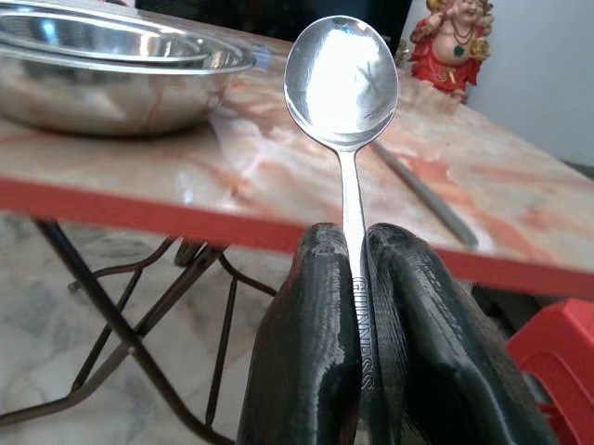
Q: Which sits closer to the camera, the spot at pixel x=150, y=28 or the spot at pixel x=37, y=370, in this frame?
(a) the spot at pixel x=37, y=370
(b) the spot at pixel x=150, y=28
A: b
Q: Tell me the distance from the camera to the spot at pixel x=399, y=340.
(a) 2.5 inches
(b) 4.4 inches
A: a
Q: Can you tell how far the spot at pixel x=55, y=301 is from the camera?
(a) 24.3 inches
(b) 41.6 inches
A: b
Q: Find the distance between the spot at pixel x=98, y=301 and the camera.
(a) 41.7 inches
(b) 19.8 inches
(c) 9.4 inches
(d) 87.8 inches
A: b
